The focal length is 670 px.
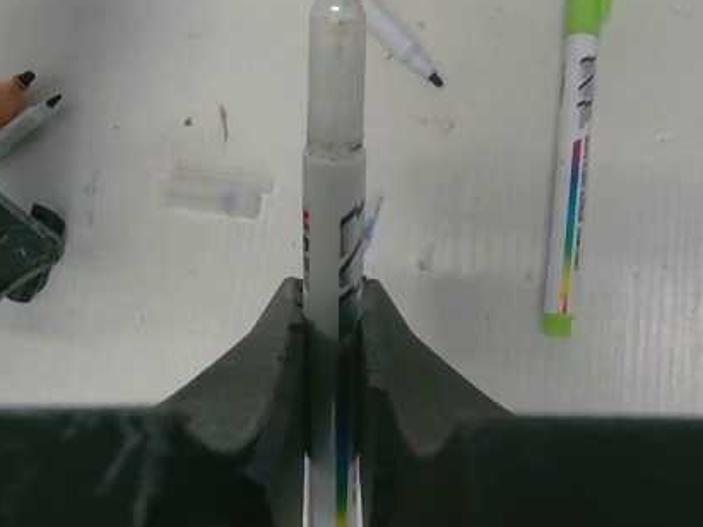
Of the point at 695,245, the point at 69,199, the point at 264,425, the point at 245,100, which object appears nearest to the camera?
the point at 264,425

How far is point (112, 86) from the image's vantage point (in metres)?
0.28

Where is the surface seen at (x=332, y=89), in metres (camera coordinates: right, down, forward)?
(-0.003, -0.025, 0.094)

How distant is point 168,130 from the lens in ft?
0.89

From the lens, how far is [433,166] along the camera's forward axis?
0.778 ft

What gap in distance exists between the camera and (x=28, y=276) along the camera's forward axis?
10.39 inches

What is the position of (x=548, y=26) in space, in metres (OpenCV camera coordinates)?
(0.068, -0.082, 0.226)

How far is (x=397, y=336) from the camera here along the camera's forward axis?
108 mm

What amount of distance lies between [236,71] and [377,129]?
6.4 centimetres

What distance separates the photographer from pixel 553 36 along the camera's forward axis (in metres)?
0.23

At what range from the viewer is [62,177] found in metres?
0.29

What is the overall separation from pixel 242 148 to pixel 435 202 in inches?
3.16

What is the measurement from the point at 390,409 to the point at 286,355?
0.03 meters

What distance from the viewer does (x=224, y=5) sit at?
0.26m

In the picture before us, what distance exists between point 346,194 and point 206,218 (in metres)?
0.17

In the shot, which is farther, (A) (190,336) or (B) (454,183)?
(A) (190,336)

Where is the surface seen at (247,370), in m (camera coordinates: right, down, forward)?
(-0.014, 0.015, 0.093)

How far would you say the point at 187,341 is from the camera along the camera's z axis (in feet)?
0.87

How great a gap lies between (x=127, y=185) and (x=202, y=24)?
74 mm

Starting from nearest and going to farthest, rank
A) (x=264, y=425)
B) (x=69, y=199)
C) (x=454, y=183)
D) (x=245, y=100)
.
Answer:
(x=264, y=425) < (x=454, y=183) < (x=245, y=100) < (x=69, y=199)

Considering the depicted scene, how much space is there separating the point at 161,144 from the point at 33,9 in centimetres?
9.7

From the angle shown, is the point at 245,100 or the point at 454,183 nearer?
the point at 454,183

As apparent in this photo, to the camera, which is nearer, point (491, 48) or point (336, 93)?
point (336, 93)
